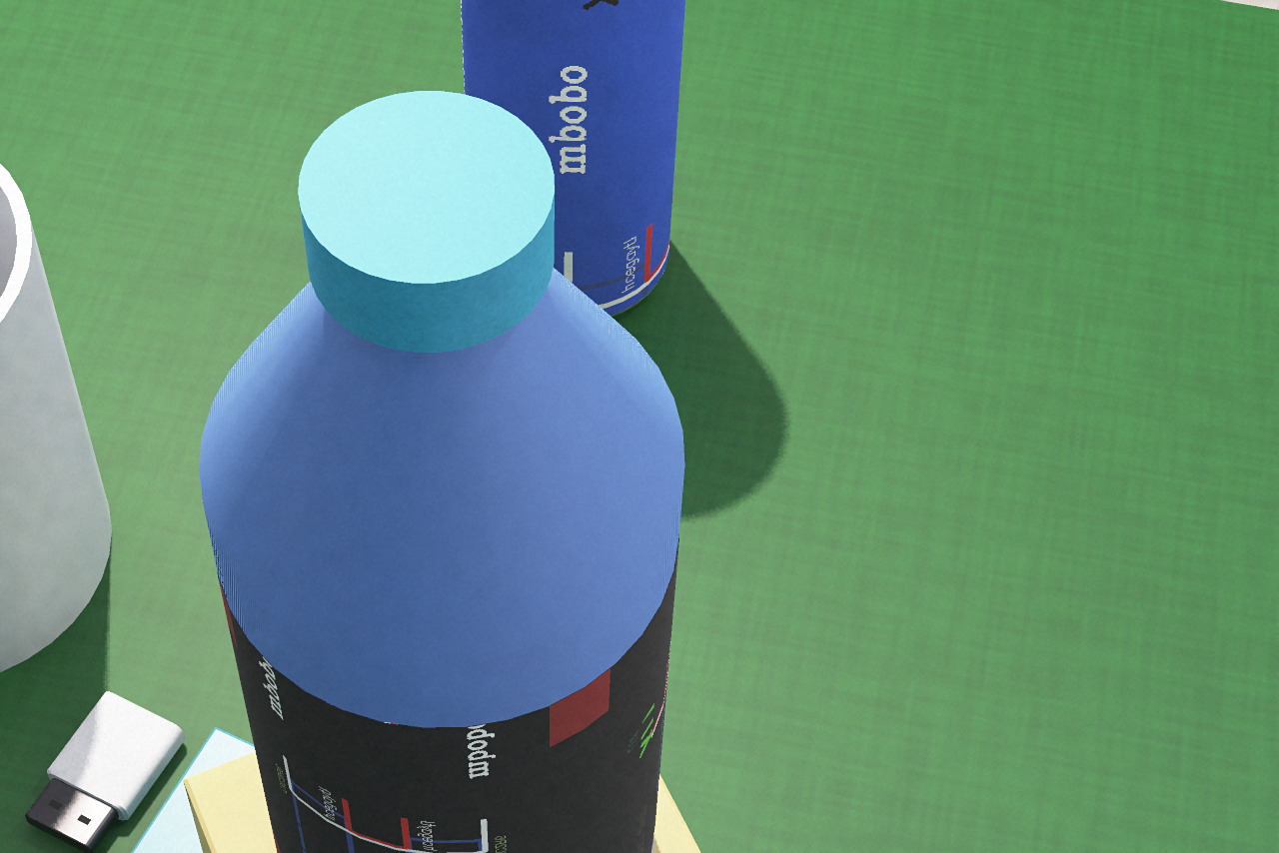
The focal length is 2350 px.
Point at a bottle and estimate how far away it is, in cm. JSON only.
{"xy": [446, 510], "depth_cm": 29.2}
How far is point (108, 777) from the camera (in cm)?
53.0
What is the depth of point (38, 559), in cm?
53.4
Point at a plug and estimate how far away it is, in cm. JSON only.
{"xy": [104, 772], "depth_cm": 53.1}
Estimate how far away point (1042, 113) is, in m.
0.669
